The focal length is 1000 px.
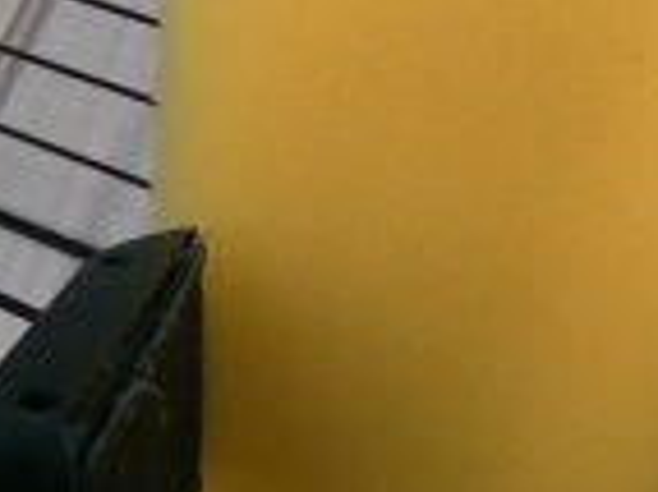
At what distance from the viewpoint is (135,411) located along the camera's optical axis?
0.076m

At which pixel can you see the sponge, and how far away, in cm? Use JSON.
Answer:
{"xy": [490, 163], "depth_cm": 9.6}

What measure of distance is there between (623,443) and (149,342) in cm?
4.4

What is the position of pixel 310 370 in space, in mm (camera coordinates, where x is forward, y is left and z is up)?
(97, 2, -12)

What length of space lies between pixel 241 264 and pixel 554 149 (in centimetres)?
3.2

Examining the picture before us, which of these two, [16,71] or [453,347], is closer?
[453,347]

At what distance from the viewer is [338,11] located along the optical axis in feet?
0.325

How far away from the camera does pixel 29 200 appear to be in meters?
0.268

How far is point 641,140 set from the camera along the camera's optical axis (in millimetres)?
94

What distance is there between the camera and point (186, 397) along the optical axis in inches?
3.63

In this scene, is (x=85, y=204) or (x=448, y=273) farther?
(x=85, y=204)

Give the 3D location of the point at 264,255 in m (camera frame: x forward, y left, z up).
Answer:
(0.099, 0.006, -0.001)

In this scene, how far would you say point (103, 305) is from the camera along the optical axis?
85 mm

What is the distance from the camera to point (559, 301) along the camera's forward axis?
0.094 meters

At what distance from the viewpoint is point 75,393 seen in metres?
0.071
